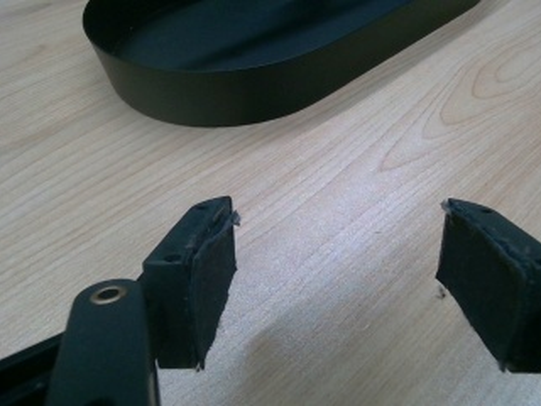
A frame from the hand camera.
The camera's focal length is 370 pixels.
Q1. Less than 0.03 m between the lens and the spot at 176,322?
A. No
B. Yes
A1. A

Q2. Compare the depth of the spot at 344,337 and the spot at 43,48; which is closer to the camera?
A. the spot at 43,48
B. the spot at 344,337
A2. B

Q3. Compute the norm of the vector from the spot at 344,337 to the spot at 540,202.
A. 0.098 m
B. 0.187 m
C. 0.052 m
A3. A

